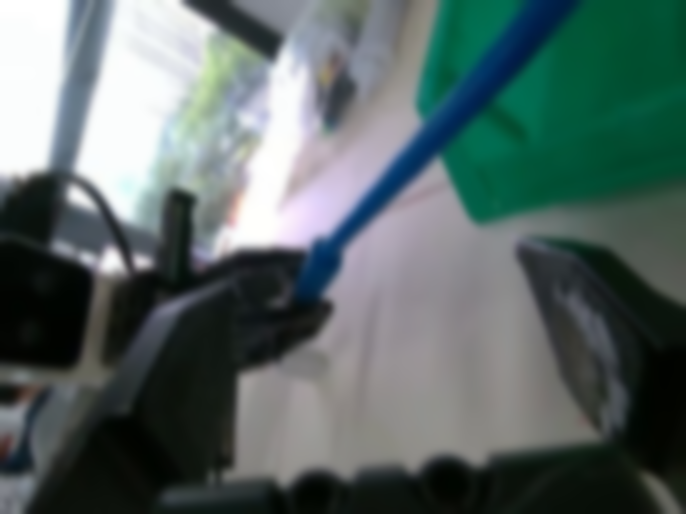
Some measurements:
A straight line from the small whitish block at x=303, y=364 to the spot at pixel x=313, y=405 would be 2.9 cm long.
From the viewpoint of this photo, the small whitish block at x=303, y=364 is 30.4 cm away.
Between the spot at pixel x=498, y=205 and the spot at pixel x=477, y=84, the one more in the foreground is the spot at pixel x=477, y=84.
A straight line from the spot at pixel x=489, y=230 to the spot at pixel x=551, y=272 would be 14.9 cm long.
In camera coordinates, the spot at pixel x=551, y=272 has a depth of 8.4 cm.
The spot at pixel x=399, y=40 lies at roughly 49.9 cm from the camera.
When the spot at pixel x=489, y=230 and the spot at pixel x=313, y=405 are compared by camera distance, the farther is the spot at pixel x=313, y=405.
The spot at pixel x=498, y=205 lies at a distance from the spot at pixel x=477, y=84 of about 13.2 cm.
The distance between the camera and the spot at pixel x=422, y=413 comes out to 21.1 cm.
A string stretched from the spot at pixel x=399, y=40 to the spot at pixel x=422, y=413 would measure 44.3 cm.
